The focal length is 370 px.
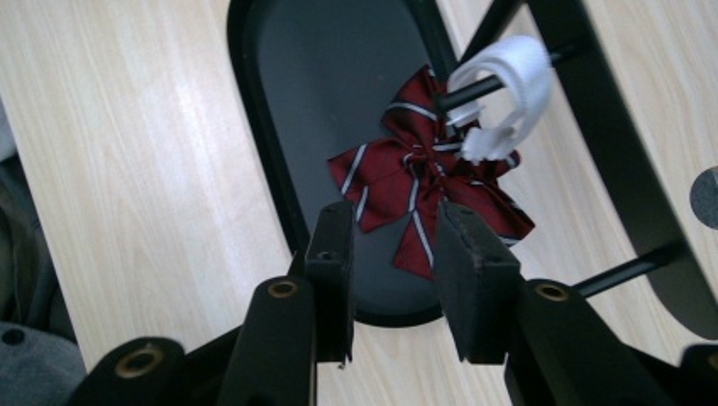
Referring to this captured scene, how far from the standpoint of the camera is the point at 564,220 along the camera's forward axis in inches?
11.20

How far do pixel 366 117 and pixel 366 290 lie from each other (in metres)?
0.135

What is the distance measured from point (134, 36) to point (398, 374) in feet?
1.137

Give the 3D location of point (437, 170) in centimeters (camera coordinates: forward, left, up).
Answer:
(23.8, -5.1, 2.1)

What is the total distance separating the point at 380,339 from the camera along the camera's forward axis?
288 mm

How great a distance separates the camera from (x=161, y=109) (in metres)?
0.297

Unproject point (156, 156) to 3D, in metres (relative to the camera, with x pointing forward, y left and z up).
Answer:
(0.297, 0.163, 0.037)

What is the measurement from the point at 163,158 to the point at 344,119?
0.492 feet

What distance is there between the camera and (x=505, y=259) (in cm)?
7.0

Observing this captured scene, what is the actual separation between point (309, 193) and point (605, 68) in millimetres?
222

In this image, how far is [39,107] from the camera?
0.988 feet

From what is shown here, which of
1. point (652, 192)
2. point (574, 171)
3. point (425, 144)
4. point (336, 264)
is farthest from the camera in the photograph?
point (574, 171)

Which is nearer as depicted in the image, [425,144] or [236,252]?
[425,144]

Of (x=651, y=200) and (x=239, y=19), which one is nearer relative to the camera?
(x=651, y=200)

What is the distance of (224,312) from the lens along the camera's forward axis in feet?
0.958

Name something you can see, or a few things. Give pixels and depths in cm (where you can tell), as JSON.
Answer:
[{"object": "black oval tray", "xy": [339, 87], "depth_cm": 28.9}, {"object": "black rack", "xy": [612, 127], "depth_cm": 10.2}, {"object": "dark red bow tie", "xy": [407, 180]}]

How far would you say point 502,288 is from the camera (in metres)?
0.070

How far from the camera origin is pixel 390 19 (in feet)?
0.946
